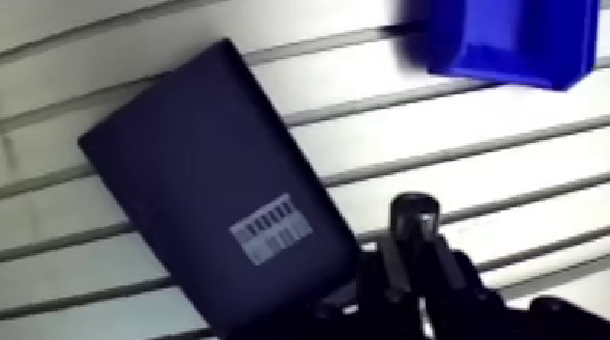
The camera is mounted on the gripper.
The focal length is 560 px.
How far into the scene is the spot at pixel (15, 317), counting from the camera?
Roughly 0.407 meters.

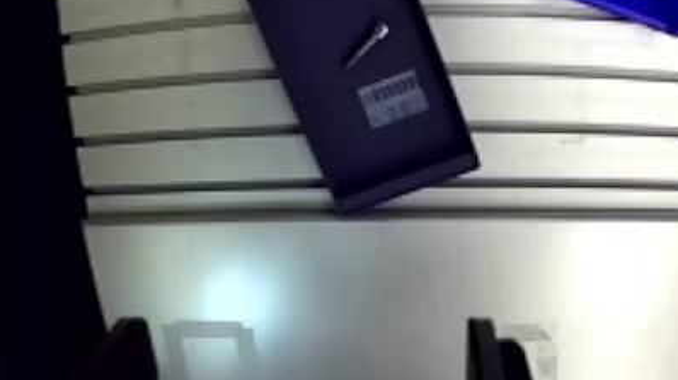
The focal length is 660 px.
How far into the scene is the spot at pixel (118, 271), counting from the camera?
Roughly 0.623 meters.

